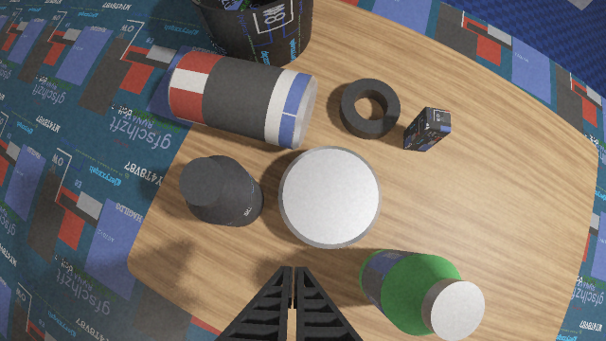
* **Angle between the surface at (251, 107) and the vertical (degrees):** 58
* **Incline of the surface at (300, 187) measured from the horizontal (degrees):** 0
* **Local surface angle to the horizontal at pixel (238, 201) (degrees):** 60
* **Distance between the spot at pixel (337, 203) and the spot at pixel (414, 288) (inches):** 4.1
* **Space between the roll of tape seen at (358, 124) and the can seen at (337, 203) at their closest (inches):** 1.0
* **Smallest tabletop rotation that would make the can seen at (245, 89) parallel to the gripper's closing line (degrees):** 15
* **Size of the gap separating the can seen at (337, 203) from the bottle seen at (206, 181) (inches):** 0.6
